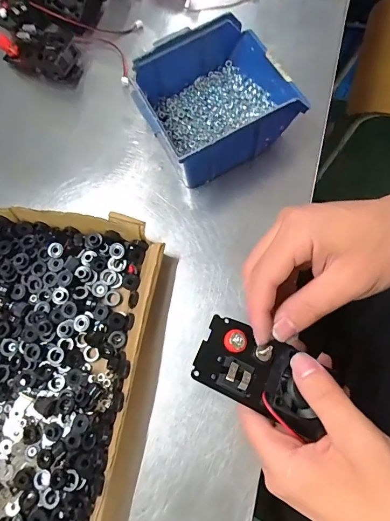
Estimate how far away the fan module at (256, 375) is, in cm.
23.4
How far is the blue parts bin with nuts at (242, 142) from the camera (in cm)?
34.8
